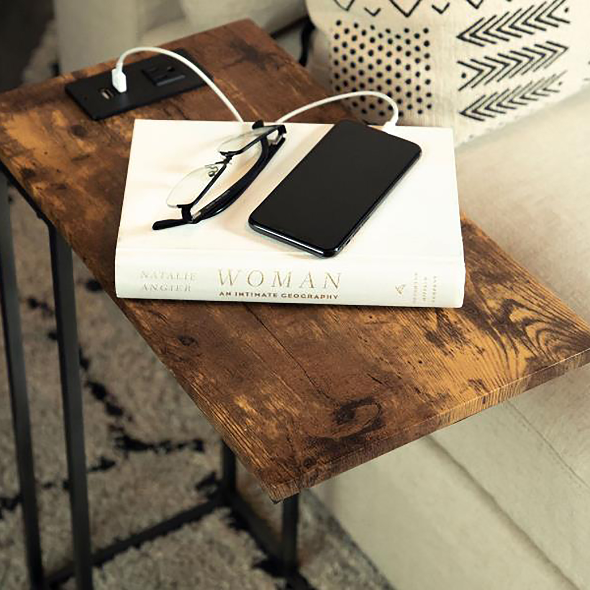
If I drew a straight line from the eyeglasses near column 213, row 173 to the white charging cable near column 210, row 82, how long would it be? That's roughly 0.4 ft.
Let me check the distance from the black power outlet strip near column 138, row 86 to the book spine near column 292, row 280. About 0.9 ft apart.
Tell me the distance from the camera to the black smartphone. 3.8 ft, roughly.
Q: distance between the white hardcover book near column 270, row 265 and point column 475, row 203? It comes to 1.0 ft.
Which sits in front relative to the camera, the black power outlet strip or point column 259, row 280? Point column 259, row 280, by the look of it.
What's the z-distance of the white hardcover book from the camera? 3.6 ft or so.
How far away does the book spine sit from the point where this was shot? Roughly 3.6 ft from the viewpoint.
how far apart point column 259, row 280 and the black smartphone near column 334, row 188 I'd say 0.3 ft.
